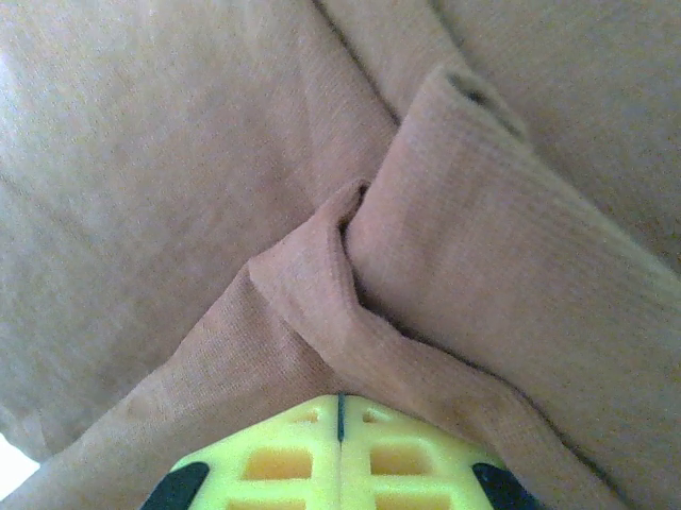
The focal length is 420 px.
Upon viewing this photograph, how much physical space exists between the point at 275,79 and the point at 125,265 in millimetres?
84

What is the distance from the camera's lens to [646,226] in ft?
0.220

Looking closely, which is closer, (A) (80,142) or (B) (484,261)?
(B) (484,261)

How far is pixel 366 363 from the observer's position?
7.5 cm

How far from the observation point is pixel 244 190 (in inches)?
4.21

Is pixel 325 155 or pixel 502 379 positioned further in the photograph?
pixel 325 155

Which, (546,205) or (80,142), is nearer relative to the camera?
(546,205)

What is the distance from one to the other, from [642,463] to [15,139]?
0.205m

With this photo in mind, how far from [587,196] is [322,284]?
4.9cm

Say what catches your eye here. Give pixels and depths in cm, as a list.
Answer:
- pants [320,276]: 8.0 cm

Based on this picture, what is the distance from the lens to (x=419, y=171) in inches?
2.58

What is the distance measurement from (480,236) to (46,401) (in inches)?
7.64

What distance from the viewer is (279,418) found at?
0.079m

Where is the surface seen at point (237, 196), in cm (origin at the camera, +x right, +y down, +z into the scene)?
(-2.7, -1.6, 10.8)

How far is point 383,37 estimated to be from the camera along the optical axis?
81 millimetres

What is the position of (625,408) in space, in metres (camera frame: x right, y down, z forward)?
(0.043, 0.022, 0.062)

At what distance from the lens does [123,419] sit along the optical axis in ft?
0.396

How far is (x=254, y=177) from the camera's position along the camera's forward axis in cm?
10.4
